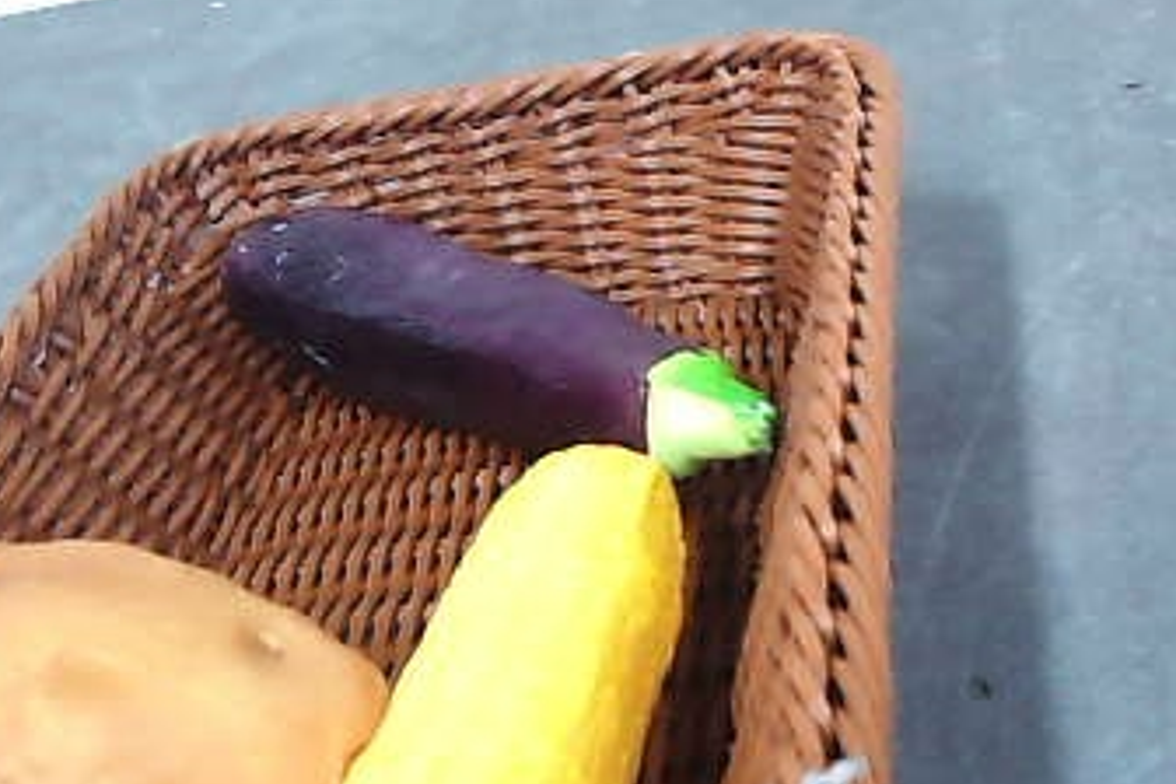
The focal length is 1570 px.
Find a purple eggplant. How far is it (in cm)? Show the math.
Position in the image: (435, 330)
Edges: (472, 427), (525, 268)
Span in pixels = sqrt((525 - 472)^2 + (427 - 268)^2) = 168 px
True span ≈ 3.6 cm
Distance = focal length * true span / span in pixels = 1570 * 3.6 / 168 = 33.6 cm
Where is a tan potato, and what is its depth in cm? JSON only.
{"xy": [96, 733], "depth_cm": 22.8}
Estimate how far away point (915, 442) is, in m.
0.352
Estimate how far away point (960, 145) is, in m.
0.459
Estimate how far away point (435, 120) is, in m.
0.389
